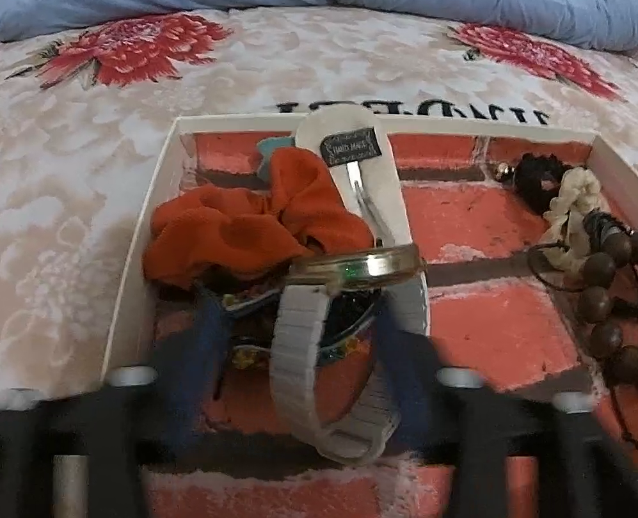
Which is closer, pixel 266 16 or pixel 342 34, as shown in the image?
pixel 342 34

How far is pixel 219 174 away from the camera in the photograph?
0.23 meters

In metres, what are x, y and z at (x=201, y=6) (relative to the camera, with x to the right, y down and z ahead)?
(-0.177, -0.381, 0.493)

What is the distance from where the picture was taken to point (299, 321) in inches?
4.46

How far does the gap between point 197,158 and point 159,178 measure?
2.09 inches

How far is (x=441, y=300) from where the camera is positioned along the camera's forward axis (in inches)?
7.22

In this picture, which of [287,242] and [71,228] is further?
[71,228]

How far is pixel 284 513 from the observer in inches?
4.59

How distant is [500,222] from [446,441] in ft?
0.61

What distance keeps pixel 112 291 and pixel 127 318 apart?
43 mm

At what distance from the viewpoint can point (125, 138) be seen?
255mm

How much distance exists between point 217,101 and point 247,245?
208mm

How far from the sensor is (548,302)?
0.607 ft

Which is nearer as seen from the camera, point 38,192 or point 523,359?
point 523,359

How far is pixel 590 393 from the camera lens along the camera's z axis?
0.490 ft

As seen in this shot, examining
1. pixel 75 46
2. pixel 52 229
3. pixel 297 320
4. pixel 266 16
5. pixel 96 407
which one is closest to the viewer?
pixel 96 407

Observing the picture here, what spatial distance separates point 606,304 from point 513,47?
1.630ft

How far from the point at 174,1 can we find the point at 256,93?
333mm

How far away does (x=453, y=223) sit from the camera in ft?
0.72

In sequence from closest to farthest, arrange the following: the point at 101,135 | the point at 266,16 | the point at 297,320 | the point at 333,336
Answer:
the point at 297,320, the point at 333,336, the point at 101,135, the point at 266,16

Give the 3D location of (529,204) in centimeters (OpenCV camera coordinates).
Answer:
(14.0, -3.1, 23.4)

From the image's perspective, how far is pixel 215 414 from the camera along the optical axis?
13.9 centimetres

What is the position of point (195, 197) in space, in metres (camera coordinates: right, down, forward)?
(-0.053, -0.025, 0.162)
